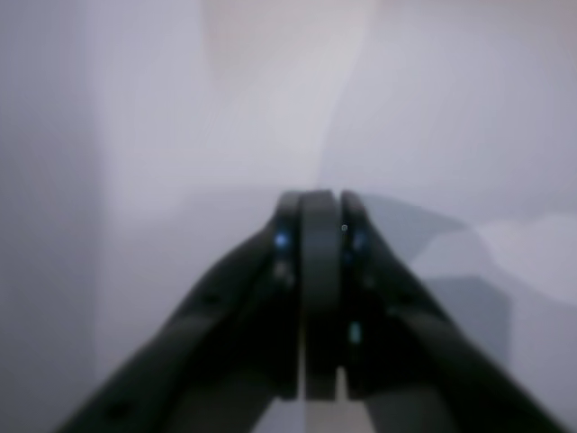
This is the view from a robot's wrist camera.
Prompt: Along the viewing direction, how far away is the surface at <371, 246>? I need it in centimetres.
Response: 9.4 centimetres

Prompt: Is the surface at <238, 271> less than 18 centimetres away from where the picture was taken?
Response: yes

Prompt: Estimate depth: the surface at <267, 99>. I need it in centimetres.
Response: 12.9 centimetres

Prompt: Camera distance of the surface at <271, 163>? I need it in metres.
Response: 0.132 metres

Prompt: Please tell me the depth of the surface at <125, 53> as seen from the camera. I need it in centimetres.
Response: 15.2 centimetres

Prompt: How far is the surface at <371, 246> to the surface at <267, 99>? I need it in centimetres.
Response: 5.4 centimetres

